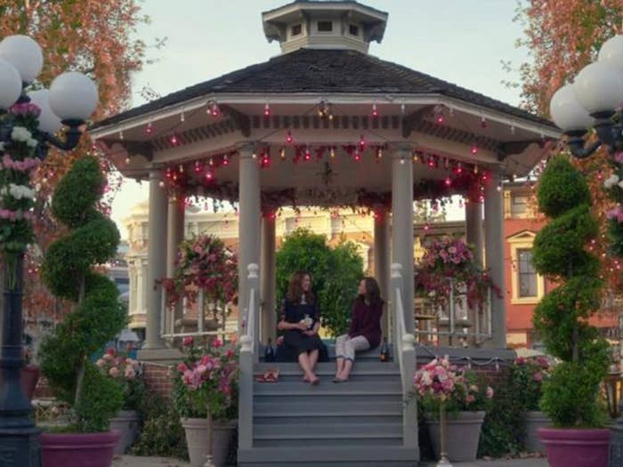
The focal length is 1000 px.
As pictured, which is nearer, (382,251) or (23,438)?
(23,438)

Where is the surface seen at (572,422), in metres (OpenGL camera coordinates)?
(2.48, -1.80, -9.54)

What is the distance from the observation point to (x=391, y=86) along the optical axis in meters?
13.6

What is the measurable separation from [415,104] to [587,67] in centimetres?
513

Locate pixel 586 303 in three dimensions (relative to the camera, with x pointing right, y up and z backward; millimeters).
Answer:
(2604, -667, -9516)

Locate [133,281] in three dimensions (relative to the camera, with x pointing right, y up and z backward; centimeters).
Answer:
(-1200, -323, -6750)

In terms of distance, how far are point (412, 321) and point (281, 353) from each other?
1845 millimetres

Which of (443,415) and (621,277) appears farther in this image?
(621,277)

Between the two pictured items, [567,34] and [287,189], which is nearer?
[287,189]

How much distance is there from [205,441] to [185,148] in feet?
16.7

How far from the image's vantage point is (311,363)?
1300cm

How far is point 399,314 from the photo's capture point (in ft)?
42.7

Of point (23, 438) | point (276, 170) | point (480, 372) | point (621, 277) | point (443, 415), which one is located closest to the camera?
point (23, 438)

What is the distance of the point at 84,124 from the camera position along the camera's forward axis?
30.1ft

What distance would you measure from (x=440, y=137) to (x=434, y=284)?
216 centimetres

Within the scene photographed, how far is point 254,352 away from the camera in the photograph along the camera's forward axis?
13.2 meters

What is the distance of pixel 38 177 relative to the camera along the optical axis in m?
20.0

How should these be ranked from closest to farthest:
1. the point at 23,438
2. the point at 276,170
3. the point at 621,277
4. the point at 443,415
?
the point at 23,438 → the point at 443,415 → the point at 276,170 → the point at 621,277

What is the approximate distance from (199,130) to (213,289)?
239cm

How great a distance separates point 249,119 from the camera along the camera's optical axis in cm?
1405

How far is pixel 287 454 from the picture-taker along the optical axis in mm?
11461

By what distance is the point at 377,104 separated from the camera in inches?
523

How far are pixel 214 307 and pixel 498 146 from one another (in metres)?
5.11
